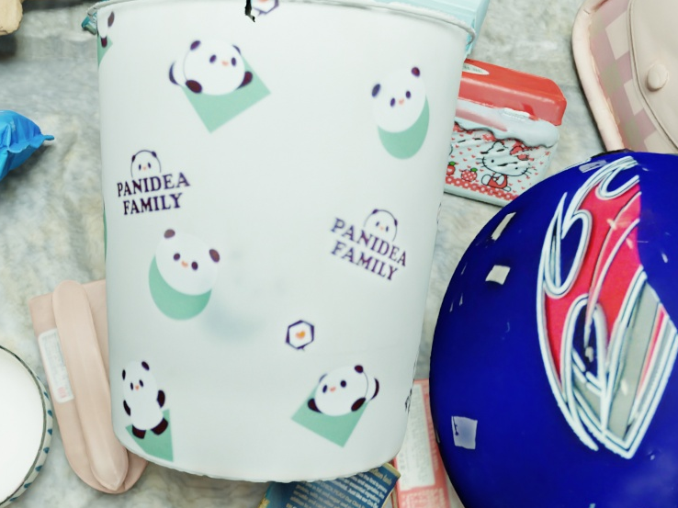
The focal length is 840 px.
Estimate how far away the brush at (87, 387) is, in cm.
57.8
